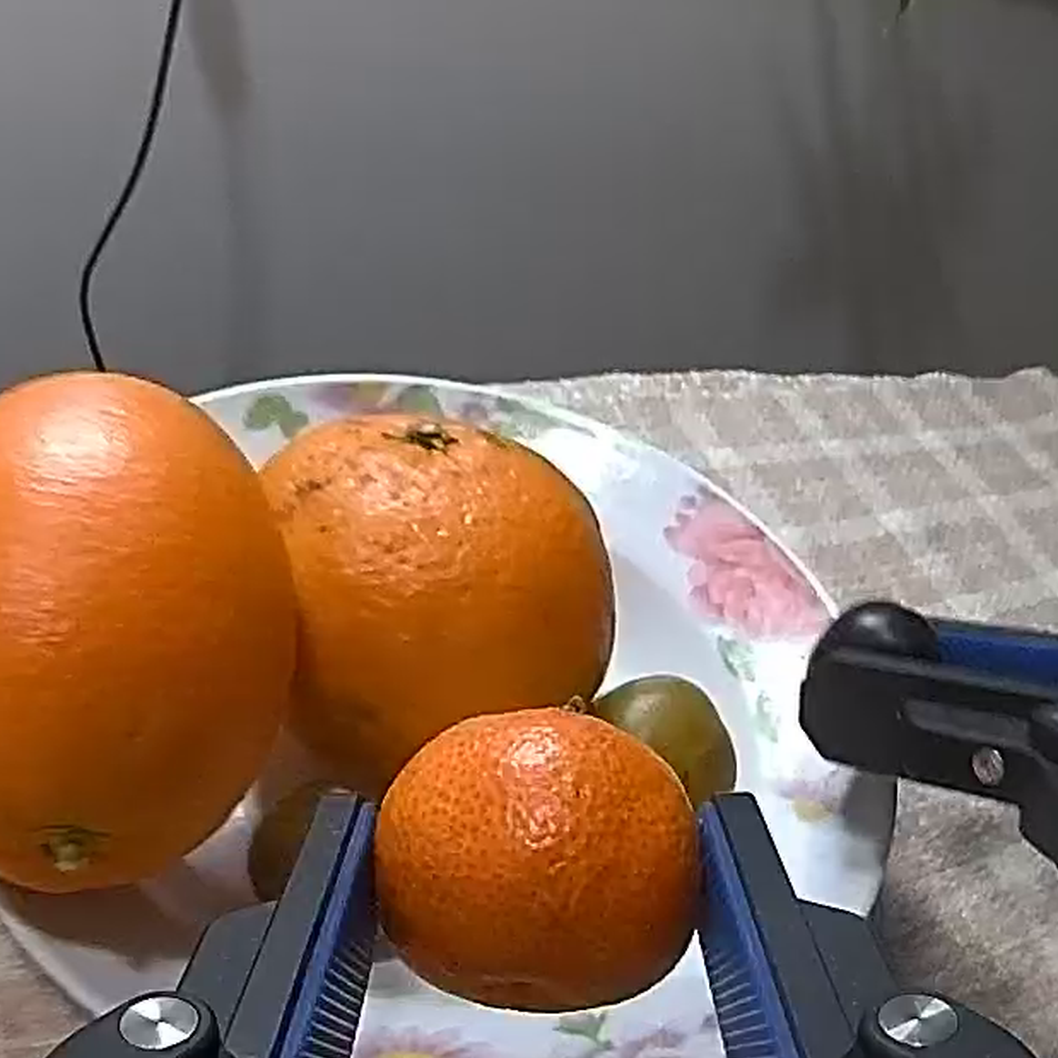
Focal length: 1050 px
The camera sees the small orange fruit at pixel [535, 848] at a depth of 10 cm.
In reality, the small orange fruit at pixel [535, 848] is 4 cm wide.
